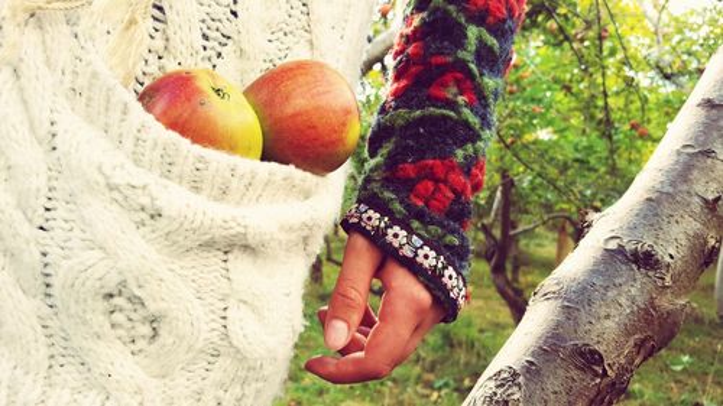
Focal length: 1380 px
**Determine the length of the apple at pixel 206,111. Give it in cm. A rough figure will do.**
8 cm

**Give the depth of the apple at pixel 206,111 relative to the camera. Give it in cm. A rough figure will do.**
83 cm

